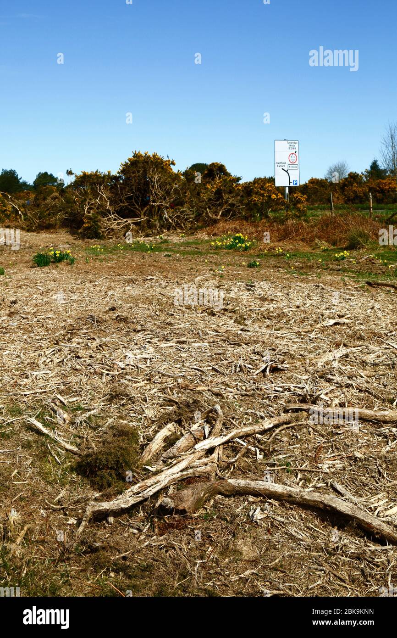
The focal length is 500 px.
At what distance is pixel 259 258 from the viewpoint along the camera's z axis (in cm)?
1219

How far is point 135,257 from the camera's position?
12.5 m

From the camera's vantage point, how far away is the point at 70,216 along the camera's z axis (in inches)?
757

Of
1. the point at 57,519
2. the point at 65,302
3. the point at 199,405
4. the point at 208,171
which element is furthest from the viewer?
the point at 208,171

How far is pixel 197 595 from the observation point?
9.97 feet

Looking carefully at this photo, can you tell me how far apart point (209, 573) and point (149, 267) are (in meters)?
8.14

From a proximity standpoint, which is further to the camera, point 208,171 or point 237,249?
point 208,171

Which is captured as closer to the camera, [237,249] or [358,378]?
[358,378]

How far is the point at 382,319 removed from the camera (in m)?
7.34

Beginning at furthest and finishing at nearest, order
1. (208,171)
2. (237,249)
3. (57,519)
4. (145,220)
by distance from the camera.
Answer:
(208,171)
(145,220)
(237,249)
(57,519)

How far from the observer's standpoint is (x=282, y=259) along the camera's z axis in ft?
39.7

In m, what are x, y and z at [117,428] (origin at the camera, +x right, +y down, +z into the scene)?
(-0.74, 1.00, 4.56)

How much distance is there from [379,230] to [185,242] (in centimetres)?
571

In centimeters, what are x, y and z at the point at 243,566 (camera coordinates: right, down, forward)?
(29, 161, 325)

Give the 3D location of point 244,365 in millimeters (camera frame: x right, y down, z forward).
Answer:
(519, 530, 5684)

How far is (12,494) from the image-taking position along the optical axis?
389 centimetres

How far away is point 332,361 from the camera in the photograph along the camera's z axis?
5.87 metres

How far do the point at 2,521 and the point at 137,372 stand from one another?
225cm

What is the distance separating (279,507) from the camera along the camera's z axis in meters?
3.76

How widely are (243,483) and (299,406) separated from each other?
4.15 feet

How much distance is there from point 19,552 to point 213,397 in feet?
7.62

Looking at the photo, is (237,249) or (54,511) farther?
(237,249)

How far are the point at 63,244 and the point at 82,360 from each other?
34.3ft
